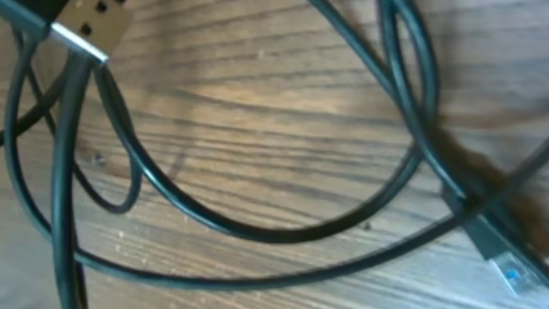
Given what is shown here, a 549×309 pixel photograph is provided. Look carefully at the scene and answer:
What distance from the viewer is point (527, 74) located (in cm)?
15.9

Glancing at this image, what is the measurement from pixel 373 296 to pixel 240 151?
7.7 centimetres

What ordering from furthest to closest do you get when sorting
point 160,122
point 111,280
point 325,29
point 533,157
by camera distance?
point 111,280
point 160,122
point 325,29
point 533,157

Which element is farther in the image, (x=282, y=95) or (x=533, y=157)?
(x=282, y=95)

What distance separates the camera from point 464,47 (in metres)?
0.165

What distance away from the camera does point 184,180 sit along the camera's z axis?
241mm

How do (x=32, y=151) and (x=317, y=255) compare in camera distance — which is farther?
(x=32, y=151)

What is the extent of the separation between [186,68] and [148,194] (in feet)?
0.241

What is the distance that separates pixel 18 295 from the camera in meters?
0.373

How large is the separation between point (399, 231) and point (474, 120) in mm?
47

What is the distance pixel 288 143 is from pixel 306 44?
39 millimetres

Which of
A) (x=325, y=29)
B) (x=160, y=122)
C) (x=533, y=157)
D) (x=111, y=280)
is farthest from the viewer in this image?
(x=111, y=280)

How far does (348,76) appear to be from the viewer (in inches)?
7.30

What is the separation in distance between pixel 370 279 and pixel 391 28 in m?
0.094

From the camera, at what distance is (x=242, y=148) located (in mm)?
217

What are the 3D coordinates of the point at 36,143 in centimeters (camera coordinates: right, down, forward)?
(-14.5, -0.7, 29.8)

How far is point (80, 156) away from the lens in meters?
0.278

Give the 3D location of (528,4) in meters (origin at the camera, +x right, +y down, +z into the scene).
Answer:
(0.067, -0.040, 0.154)

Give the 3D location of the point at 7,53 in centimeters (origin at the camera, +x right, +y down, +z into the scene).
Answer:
(-15.7, -6.0, 28.5)

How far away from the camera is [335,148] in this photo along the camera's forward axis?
0.196 m

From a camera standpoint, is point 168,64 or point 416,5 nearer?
point 416,5

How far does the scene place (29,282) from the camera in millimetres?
356

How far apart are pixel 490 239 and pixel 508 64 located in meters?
0.051
